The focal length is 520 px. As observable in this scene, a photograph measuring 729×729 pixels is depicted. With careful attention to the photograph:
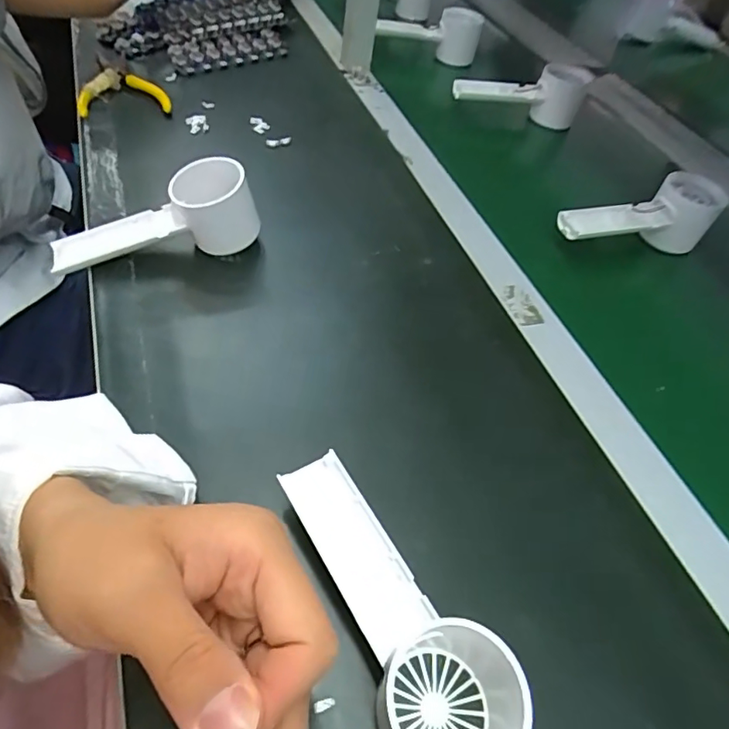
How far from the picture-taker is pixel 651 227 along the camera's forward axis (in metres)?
0.477

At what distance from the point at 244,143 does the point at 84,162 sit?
0.151 meters

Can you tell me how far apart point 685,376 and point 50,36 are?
87.1cm

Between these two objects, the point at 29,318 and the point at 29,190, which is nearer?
the point at 29,190

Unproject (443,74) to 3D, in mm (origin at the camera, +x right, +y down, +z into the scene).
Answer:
(107, -390, 705)

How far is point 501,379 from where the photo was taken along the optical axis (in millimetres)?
368

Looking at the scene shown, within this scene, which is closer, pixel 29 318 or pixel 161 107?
pixel 161 107

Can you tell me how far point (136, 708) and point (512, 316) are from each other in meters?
0.344

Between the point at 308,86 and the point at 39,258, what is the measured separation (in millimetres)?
401

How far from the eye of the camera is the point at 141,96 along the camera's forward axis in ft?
1.834

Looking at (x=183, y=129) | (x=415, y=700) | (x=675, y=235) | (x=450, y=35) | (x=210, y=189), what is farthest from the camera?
(x=450, y=35)

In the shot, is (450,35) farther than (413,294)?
Yes

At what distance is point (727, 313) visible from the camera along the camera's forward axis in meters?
0.530

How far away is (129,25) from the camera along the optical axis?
24.99 inches

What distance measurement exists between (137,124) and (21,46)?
0.292 meters

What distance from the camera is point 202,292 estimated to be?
400mm

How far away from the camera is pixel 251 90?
0.594 meters

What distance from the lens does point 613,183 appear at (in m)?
0.703

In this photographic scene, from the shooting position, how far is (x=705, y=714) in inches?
10.28

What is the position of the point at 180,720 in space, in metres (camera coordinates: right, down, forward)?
(-0.046, 0.090, 0.133)

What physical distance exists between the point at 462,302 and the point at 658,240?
0.221 m

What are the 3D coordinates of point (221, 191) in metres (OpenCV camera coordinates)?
(-0.106, -0.129, 0.391)

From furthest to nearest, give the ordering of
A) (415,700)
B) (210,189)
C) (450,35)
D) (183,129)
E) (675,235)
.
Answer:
(450,35)
(183,129)
(675,235)
(210,189)
(415,700)
